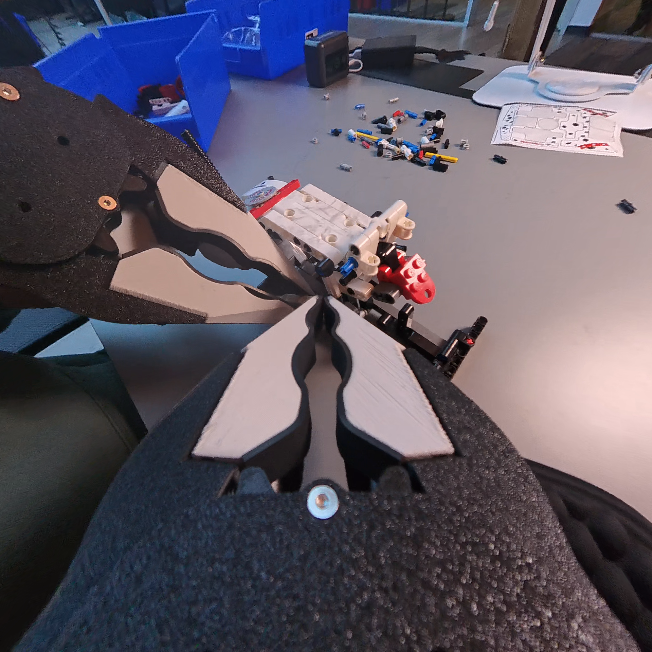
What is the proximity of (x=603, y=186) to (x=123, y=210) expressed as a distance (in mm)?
417

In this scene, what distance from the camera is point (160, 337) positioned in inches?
9.02

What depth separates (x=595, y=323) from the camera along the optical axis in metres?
0.198

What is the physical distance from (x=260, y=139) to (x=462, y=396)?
0.473 meters

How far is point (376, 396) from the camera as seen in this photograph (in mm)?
79

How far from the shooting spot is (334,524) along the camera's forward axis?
49mm

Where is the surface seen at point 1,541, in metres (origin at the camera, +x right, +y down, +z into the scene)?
(-0.130, 0.086, 0.109)

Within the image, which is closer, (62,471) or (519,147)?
(62,471)

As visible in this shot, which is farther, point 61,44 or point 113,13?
point 61,44

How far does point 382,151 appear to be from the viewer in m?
0.352

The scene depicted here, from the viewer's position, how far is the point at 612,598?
11.1 centimetres

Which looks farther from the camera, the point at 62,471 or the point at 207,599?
the point at 62,471

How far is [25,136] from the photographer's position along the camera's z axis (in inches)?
3.96

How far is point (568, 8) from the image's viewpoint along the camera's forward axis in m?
2.405

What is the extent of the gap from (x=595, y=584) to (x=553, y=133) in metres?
0.444

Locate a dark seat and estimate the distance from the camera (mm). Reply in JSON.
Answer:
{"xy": [53, 441], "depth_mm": 150}

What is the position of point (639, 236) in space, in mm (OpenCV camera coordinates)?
(273, -78, 238)

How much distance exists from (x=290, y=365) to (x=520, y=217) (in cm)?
29.2

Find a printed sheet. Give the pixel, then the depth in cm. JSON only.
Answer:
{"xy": [557, 130], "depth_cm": 33.8}
